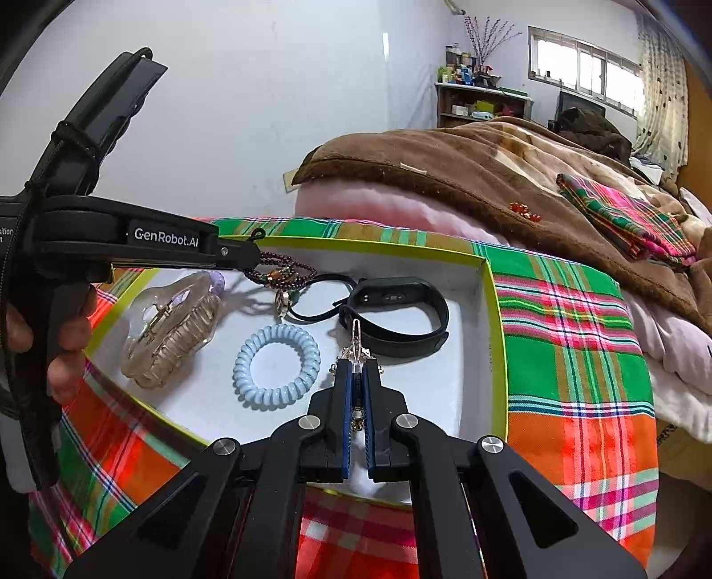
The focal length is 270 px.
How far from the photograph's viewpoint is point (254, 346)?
16.4 cm

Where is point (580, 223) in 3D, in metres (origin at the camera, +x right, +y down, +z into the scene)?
(0.379, -0.127, 0.327)

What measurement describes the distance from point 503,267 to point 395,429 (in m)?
0.185

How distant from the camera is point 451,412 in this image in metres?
0.129

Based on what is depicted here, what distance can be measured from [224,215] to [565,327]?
104.8 centimetres

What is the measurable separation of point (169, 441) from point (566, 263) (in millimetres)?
354

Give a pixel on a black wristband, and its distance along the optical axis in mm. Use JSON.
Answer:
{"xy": [395, 316], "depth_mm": 179}

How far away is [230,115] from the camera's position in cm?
73.2

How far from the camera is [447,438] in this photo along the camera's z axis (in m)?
0.068

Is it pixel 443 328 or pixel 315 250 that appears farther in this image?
pixel 315 250

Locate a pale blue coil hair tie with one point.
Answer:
(276, 363)

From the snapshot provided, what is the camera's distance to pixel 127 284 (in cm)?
23.7

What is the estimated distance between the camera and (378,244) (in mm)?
187

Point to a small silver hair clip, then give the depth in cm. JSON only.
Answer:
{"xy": [356, 340], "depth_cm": 14.9}

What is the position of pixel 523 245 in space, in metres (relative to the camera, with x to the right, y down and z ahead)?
(0.215, -0.068, 0.296)

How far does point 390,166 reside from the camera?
0.354 m

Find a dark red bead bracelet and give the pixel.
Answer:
(285,267)

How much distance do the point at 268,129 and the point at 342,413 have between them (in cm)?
110.9

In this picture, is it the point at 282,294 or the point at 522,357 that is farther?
the point at 282,294

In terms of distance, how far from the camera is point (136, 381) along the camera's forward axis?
0.126 metres

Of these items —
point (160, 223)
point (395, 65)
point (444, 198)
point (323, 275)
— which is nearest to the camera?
point (160, 223)
